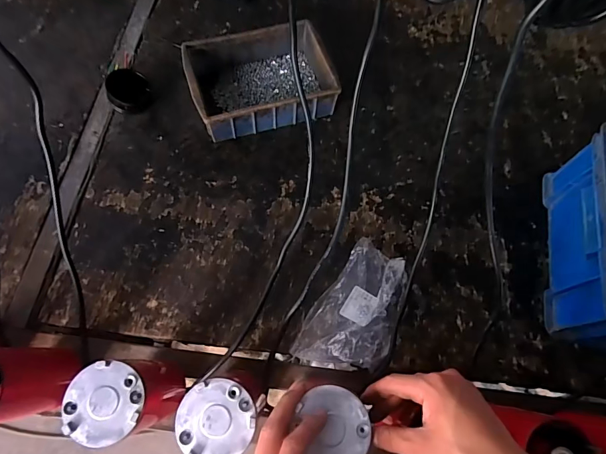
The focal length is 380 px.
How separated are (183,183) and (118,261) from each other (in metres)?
0.163

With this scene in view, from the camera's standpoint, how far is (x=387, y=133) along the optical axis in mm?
716

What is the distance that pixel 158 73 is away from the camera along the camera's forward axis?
0.743 metres

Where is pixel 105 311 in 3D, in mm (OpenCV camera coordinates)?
(-291, 125, 567)

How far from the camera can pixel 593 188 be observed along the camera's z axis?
53.9 centimetres

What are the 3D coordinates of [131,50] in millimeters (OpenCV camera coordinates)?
(-341, -352, 767)

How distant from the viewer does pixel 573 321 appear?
544 mm

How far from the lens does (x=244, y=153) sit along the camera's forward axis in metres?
0.684

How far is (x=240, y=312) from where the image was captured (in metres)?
0.572

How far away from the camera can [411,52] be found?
2.644 feet

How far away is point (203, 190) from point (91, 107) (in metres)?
0.281

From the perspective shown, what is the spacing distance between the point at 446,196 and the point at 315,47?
35.9 cm

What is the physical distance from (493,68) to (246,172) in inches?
22.58

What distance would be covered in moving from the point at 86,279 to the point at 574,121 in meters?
0.918

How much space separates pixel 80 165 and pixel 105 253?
0.177 m

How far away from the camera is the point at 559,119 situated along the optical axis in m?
0.751

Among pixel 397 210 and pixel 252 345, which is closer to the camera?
pixel 252 345

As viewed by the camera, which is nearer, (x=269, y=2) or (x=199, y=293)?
(x=199, y=293)

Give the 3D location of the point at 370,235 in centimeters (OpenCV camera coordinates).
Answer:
(11.0, 1.5, 63.0)

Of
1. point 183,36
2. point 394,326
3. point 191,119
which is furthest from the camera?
point 183,36

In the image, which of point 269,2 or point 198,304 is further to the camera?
point 269,2

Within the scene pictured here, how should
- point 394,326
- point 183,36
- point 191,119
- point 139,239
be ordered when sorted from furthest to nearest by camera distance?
point 183,36 → point 191,119 → point 139,239 → point 394,326

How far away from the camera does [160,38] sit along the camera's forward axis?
78.9 centimetres
